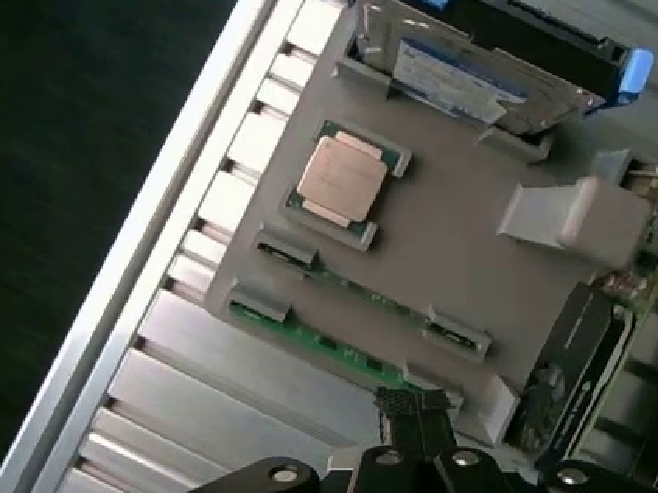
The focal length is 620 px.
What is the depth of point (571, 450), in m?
0.292
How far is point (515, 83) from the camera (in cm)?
24.6
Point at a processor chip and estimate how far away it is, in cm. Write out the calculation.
Location: (344, 176)
Edge pixels: (308, 162), (376, 195)
Span in pixels = √((376 − 308)² + (195 − 162)²) = 76 px
Actual span ≈ 4.4 cm
Depth = focal length × actual span ÷ span in pixels = 620 × 4.4 ÷ 76 = 35.9 cm
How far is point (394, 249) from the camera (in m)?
0.363
